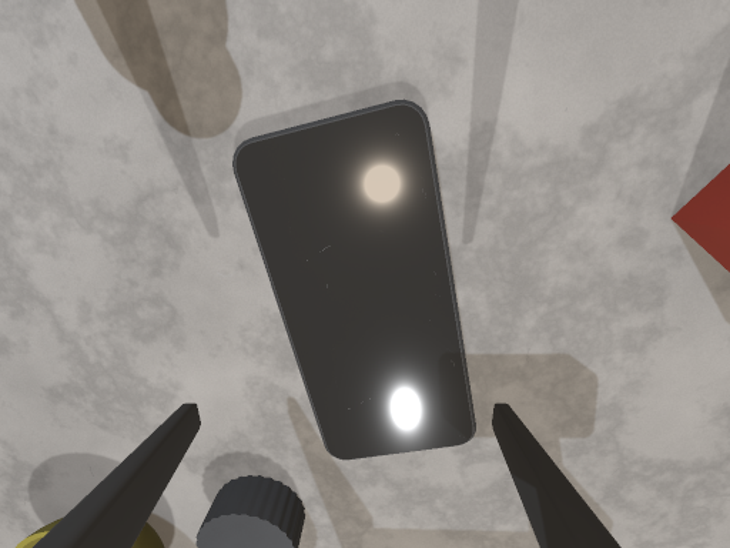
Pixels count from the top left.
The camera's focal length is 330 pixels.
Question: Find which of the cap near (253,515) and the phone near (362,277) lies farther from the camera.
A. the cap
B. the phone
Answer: A.

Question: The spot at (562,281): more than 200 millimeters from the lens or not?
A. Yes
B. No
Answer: B.

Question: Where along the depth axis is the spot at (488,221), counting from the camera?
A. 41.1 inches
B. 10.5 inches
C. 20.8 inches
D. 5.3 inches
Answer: D.

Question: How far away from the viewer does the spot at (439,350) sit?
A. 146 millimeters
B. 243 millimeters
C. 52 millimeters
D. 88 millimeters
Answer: A.

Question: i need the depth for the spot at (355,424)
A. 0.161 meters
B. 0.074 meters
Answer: A.

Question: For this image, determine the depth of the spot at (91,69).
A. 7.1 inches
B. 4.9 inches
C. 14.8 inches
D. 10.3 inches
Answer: B.

